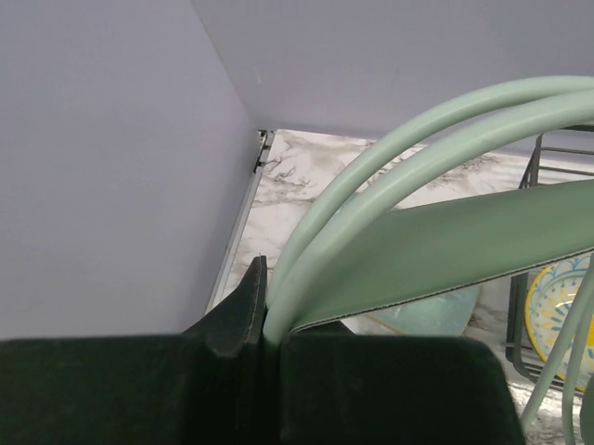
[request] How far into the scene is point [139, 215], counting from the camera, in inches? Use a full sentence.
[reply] Looking through the camera, point [139, 215] is about 14.3 inches away.
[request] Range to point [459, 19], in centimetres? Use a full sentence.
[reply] In this image, the depth of point [459, 19] is roughly 32.0 centimetres.
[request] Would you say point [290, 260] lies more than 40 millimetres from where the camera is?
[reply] yes
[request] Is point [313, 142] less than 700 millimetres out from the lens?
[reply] yes
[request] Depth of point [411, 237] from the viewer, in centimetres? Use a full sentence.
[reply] The camera sees point [411, 237] at a depth of 8.7 centimetres.
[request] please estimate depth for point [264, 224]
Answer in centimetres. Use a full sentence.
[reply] Along the camera's viewing axis, point [264, 224] is 50.5 centimetres out.
